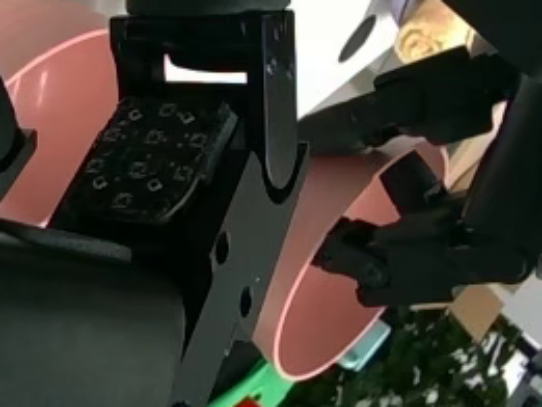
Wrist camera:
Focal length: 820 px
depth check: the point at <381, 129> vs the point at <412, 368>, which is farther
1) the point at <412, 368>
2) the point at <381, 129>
1

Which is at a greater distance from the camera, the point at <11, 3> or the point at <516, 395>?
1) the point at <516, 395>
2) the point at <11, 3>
1

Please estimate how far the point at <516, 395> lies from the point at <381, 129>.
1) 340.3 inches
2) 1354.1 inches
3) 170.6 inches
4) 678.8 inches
3

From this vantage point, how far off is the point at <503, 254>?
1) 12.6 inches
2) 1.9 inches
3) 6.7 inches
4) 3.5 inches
1

